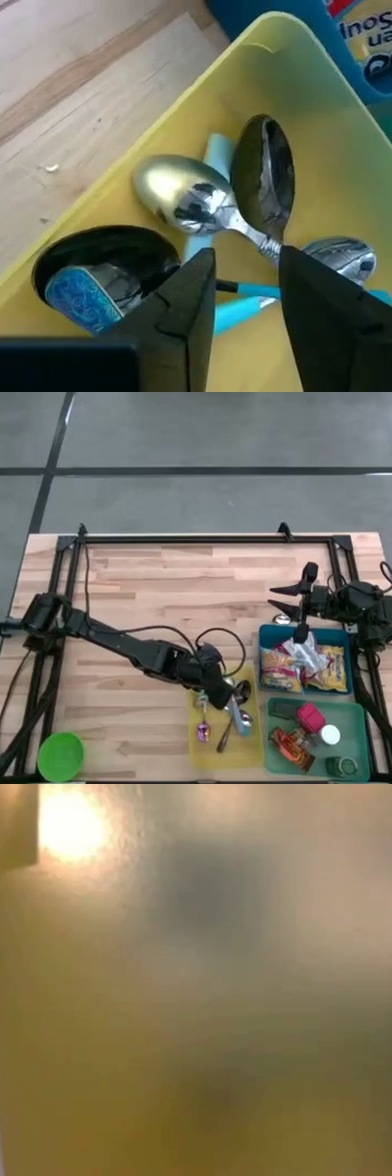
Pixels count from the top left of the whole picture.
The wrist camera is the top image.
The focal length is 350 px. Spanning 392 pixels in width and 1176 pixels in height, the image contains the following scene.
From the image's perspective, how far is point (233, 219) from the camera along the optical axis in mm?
171

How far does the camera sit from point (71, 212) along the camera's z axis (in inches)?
6.21

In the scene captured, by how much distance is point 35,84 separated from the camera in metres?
0.159

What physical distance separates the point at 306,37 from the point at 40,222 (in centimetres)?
13.8

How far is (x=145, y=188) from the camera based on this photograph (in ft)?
0.533

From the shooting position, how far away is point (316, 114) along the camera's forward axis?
178 millimetres

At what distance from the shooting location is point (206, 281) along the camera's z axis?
8.1cm

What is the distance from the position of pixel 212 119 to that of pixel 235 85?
0.84 inches

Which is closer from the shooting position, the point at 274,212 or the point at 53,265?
the point at 53,265

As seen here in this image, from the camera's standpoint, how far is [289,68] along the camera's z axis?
0.163 metres

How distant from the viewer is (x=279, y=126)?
18.4cm

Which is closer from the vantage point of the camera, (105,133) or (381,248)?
(105,133)

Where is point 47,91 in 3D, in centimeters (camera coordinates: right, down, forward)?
(-6.6, -4.6, 16.1)

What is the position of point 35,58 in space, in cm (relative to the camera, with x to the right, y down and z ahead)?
(-7.1, -6.1, 16.0)

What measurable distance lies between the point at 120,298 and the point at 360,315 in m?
0.092

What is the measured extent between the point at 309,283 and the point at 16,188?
0.128 metres
